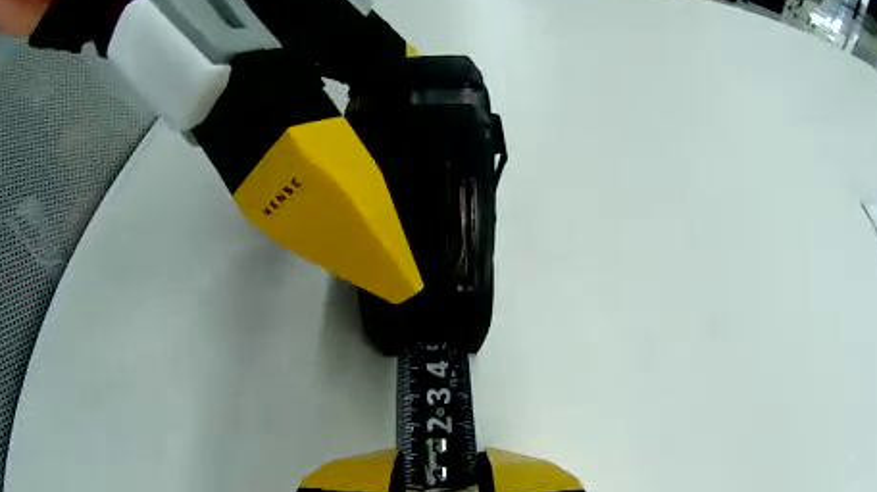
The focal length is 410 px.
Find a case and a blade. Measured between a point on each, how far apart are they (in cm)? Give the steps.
Case: at (443, 200), depth ≈ 11.1 cm
Blade: at (433, 408), depth ≈ 11.4 cm
Difference in the image plane ≈ 6.0 cm
Depth difference = 11.4 - 11.1 = 0.3 cm
Distance = √(difference in the image plane² + depth difference²) = √(6.0² + 0.3²) = 6.0 cm
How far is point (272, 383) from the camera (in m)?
0.14
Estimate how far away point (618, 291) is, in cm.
15.4
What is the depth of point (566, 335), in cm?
14.6
